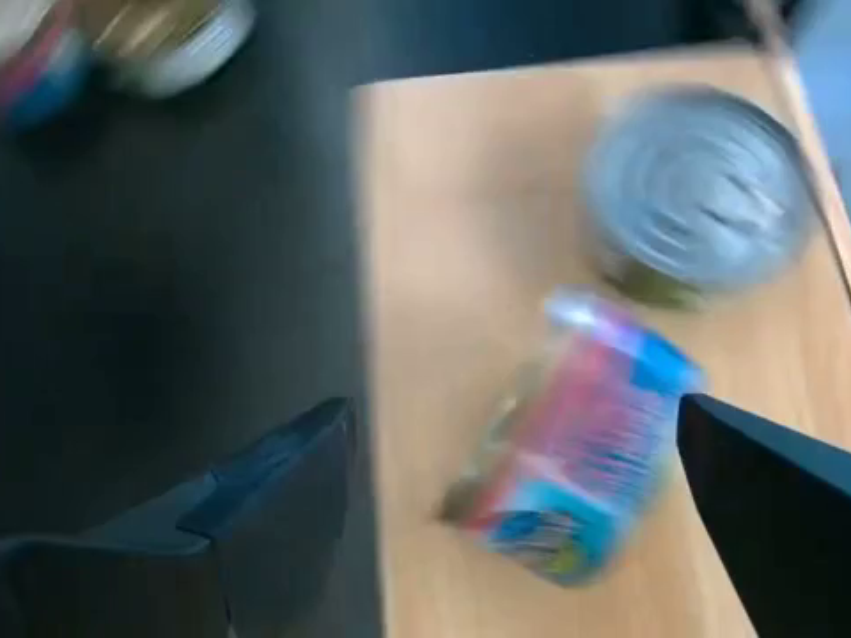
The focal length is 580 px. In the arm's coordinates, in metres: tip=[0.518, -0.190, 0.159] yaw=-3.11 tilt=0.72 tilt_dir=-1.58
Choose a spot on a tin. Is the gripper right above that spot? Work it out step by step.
Tin: pixel (575, 461)
Where the gripper would land: (485, 487)
Gap right in the image ~ 0.017 m
Gap up in the image ~ -0.003 m
Image right, in the arm's axes = (cos(yaw), sin(yaw)) = (cos(-3.11), sin(-3.11)) = (-1.000, -0.032)
Image up, in the arm's axes = (-sin(yaw), cos(yaw)) = (0.032, -1.000)
Move = gap right * image right + gap up * image up = 0.017 * (-1.000, -0.032) + (-0.003) * (0.032, -1.000) = (-0.017, 0.002) m
Target = tip + move = (0.518, -0.190) + (-0.017, 0.002) = (0.501, -0.188) m
Length of the move = sqrt((-0.017)**2 + 0.002**2) = 0.017 m
Lined up (within 0.02 m)? 0.017 < 0.02, so yes
